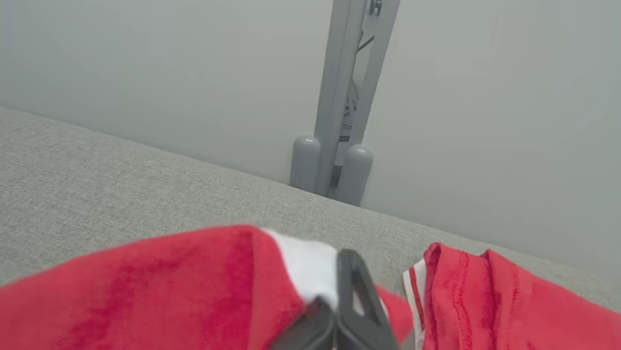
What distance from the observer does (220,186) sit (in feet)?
0.967

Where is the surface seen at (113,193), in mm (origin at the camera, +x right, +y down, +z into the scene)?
(-126, 12, 265)

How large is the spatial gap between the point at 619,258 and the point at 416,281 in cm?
50.8

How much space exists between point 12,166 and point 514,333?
31.3 centimetres

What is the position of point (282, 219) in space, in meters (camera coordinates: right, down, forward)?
(-0.019, 0.030, 0.274)

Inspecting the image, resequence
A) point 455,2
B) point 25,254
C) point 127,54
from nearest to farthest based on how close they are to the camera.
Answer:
point 25,254, point 455,2, point 127,54

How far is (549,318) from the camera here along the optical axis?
192 mm

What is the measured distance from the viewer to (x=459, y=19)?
450 millimetres

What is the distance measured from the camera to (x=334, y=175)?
61.0cm

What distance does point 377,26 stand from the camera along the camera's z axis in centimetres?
47.9

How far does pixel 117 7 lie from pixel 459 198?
0.513m

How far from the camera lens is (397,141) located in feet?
1.831

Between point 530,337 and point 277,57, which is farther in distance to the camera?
point 277,57

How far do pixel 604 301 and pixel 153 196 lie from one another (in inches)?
12.47

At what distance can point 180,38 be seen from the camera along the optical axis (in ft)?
1.775

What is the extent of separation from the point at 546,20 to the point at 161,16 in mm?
437

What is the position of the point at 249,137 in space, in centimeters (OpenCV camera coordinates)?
(-8.8, -5.3, 60.3)

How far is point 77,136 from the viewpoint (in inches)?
12.60

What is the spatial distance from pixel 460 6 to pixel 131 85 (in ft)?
1.453

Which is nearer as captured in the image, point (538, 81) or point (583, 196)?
point (538, 81)

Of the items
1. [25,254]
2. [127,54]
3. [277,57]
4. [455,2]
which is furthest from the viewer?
[127,54]

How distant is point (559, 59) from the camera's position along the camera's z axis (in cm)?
44.0

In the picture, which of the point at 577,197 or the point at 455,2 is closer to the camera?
the point at 455,2
